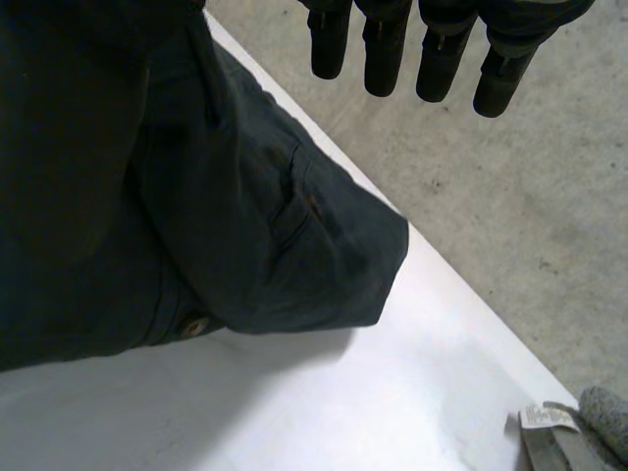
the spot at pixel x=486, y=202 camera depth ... 61cm
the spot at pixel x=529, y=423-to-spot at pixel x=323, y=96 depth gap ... 37cm
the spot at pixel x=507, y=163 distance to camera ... 59cm
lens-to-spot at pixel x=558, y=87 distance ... 54cm
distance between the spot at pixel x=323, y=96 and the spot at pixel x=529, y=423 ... 58cm
